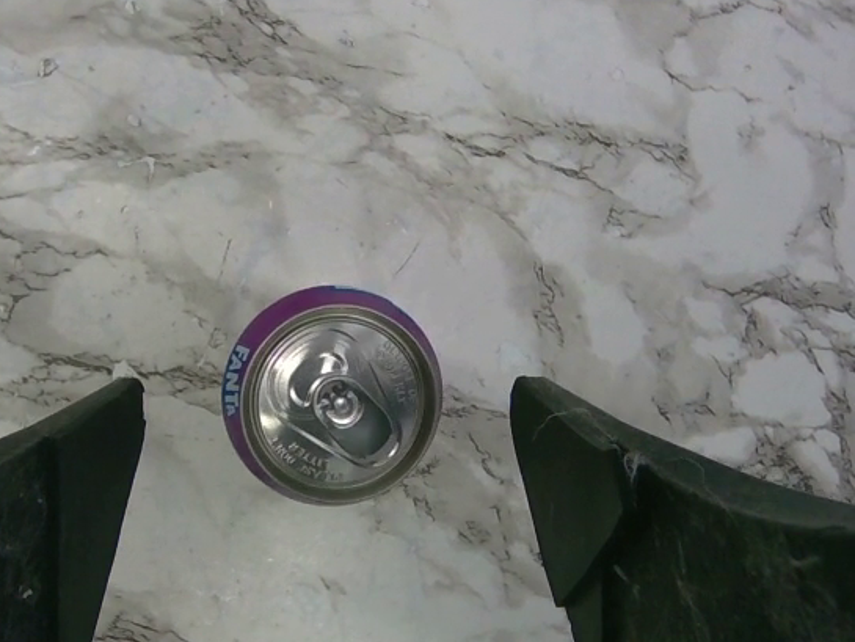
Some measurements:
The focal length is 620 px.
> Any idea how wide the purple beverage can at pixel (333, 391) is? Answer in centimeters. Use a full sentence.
To grasp the purple beverage can at pixel (333, 391), the gripper must open about 6.2 cm.
